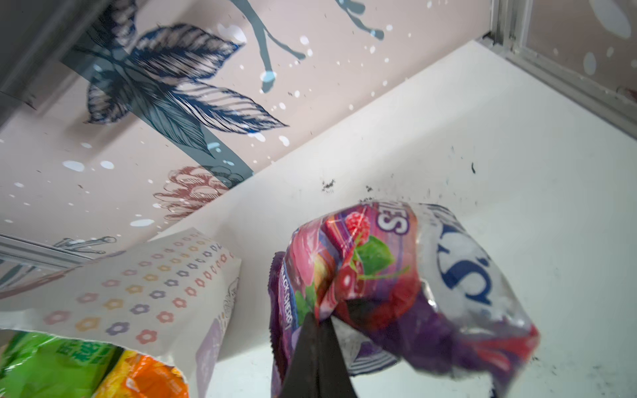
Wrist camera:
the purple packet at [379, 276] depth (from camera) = 8 cm
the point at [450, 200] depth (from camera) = 29 cm
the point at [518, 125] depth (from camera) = 29 cm
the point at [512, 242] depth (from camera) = 24 cm
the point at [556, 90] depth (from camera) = 29 cm
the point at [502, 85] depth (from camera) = 33 cm
